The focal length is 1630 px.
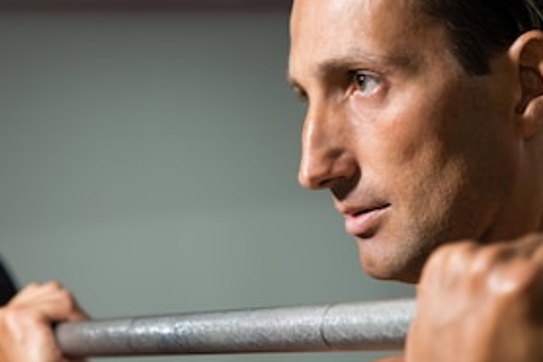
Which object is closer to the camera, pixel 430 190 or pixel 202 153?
pixel 430 190

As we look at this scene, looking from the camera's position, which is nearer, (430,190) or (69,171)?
(430,190)

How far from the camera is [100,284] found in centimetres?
571

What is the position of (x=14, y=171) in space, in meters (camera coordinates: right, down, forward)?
(-0.90, -0.04, 5.65)

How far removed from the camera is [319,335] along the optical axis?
1281 mm

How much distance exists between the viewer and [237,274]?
5.88m

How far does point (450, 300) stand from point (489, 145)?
0.42 metres

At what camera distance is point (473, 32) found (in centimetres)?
141

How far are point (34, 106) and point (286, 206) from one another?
100 cm

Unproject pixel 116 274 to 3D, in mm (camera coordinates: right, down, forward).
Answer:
(-549, 331, 5730)

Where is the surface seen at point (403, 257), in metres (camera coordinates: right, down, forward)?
(0.11, 0.07, 1.40)

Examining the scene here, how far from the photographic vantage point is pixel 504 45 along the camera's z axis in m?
1.42

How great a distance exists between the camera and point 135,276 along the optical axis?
575 centimetres

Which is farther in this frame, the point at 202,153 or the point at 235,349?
the point at 202,153

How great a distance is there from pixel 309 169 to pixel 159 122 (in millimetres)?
4501

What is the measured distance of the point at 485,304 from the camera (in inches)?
38.9

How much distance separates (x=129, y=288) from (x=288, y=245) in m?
0.63

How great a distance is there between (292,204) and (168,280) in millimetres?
556

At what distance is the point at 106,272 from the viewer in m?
5.72

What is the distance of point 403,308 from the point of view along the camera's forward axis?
1155 millimetres

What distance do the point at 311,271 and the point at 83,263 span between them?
85 cm
